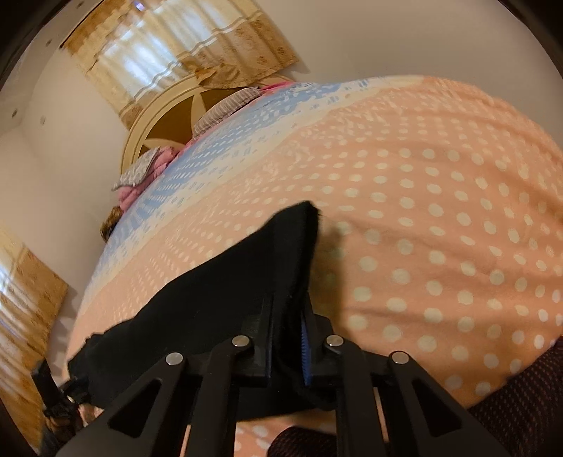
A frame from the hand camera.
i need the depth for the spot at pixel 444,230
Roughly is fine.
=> 4 inches
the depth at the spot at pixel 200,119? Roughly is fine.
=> 54 inches
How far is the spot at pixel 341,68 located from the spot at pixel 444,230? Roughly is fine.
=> 81 inches
